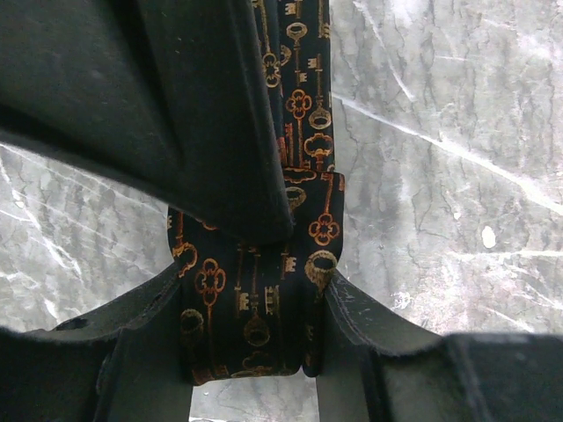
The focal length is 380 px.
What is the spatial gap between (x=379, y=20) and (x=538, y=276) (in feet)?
0.401

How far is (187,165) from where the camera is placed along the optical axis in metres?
0.087

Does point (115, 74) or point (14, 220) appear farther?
point (14, 220)

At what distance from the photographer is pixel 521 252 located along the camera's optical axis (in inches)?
6.05

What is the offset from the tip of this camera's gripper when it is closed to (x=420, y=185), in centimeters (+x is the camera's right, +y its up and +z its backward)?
(6.5, 2.9, -0.5)

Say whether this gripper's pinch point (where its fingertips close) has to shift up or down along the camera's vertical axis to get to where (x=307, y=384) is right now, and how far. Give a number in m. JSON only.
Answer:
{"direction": "down", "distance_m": 0.053}

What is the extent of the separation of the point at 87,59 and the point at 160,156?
25 millimetres

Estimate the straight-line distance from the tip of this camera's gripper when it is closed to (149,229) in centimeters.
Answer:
4.8

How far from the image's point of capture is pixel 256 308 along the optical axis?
100 millimetres

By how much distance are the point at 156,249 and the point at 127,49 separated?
0.346 feet

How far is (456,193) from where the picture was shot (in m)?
0.154

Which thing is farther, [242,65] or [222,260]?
[222,260]

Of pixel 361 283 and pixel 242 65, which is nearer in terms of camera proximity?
pixel 242 65

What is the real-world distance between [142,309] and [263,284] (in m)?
0.031

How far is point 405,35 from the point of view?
155mm

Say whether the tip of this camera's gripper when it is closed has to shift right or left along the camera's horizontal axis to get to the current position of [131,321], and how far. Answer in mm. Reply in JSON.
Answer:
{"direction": "left", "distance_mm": 22}

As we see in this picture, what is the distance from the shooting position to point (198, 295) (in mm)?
102

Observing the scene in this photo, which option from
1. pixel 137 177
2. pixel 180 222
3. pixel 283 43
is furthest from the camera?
pixel 283 43

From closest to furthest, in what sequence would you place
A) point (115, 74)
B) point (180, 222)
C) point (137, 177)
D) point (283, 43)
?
point (115, 74), point (137, 177), point (180, 222), point (283, 43)

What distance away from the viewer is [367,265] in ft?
0.508

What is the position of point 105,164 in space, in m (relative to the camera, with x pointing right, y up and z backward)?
(-0.039, 0.010, -0.083)

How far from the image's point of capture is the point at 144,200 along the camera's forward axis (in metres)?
0.157

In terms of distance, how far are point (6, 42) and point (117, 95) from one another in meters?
0.018

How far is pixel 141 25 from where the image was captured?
0.206 ft

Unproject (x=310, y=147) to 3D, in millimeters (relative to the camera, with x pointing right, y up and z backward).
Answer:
(11, 24, -144)

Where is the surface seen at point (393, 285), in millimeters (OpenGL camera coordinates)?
(46, -30, -155)

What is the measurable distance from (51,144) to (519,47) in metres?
0.171
